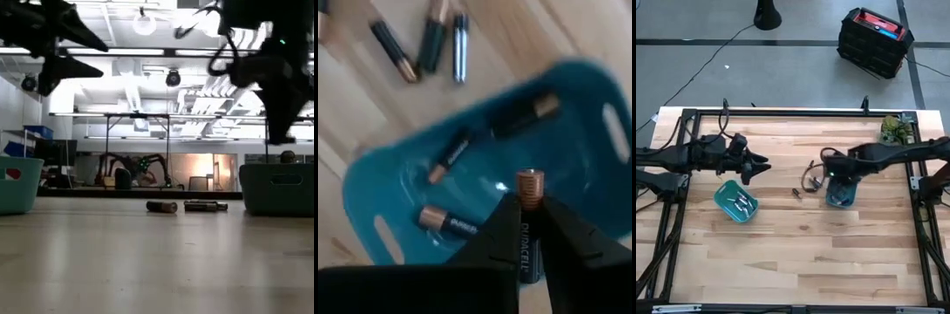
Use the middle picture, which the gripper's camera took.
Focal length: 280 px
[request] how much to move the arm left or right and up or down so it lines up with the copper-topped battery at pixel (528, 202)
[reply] 0.2cm to the left / 0.7cm up
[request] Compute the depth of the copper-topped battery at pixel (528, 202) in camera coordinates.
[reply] 9.7cm
